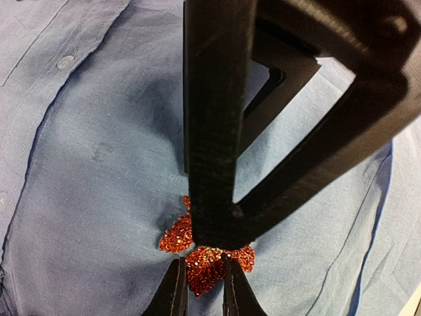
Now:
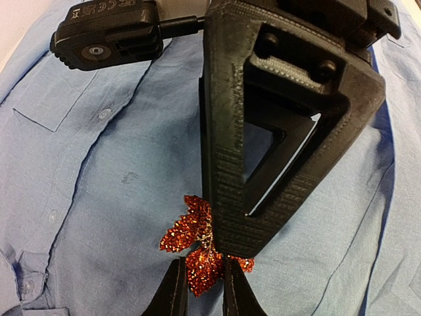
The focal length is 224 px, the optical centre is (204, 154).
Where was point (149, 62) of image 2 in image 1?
[127, 1]
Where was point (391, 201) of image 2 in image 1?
[386, 195]
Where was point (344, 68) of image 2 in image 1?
moved
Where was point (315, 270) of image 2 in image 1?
[316, 262]
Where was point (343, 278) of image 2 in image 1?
[340, 268]
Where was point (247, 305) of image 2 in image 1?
on the gripper
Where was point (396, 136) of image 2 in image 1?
hidden
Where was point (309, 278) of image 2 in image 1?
[309, 271]
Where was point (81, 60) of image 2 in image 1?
moved
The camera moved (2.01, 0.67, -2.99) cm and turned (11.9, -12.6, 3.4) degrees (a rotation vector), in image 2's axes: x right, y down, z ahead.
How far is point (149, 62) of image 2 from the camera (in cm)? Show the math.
Match in image 1: (127, 1)
Lens distortion: too large to triangulate
Depth by eye ~ 17.7 cm
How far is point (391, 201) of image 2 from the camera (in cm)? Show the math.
Match in image 1: (386, 195)
Lens distortion: too large to triangulate
Depth by eye ~ 10.1 cm
